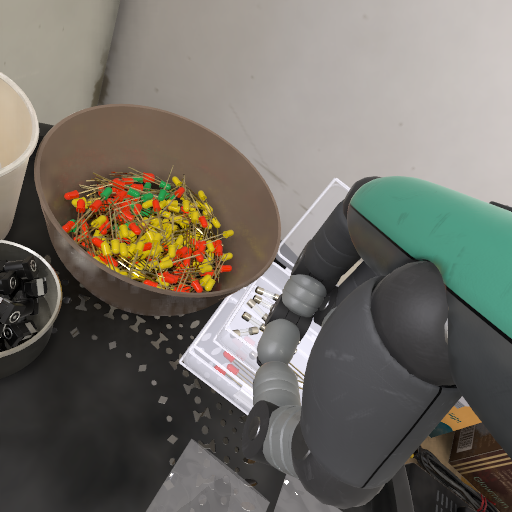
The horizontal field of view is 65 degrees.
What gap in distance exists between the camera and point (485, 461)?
45.9cm

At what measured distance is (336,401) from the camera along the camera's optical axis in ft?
0.338

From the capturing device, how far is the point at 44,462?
0.204 m

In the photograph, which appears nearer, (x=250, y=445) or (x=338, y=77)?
(x=250, y=445)

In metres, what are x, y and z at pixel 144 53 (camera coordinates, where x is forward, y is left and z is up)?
(0.456, 0.128, 0.232)

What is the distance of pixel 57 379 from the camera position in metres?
0.228

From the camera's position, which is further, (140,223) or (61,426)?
(140,223)

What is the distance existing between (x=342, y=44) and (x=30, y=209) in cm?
30.1

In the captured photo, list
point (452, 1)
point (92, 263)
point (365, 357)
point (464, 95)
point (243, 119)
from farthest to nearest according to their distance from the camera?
point (243, 119)
point (464, 95)
point (452, 1)
point (92, 263)
point (365, 357)

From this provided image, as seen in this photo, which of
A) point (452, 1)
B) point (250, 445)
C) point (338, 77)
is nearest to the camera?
point (250, 445)

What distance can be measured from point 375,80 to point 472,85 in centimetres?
8.2

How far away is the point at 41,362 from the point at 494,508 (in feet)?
1.712

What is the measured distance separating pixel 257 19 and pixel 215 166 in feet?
0.572

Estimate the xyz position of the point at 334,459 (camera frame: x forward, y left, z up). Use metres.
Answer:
(0.110, -0.022, -0.056)

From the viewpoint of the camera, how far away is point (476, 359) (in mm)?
76

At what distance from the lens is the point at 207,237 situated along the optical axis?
0.304 metres

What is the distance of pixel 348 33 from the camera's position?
14.13 inches

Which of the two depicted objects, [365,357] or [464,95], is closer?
[365,357]

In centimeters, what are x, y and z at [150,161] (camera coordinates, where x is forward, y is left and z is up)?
(31.4, 8.3, 7.5)

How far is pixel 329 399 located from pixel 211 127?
42.2 centimetres

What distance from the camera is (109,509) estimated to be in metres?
0.205

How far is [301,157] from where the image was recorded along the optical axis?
448mm

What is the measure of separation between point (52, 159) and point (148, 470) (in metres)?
0.189
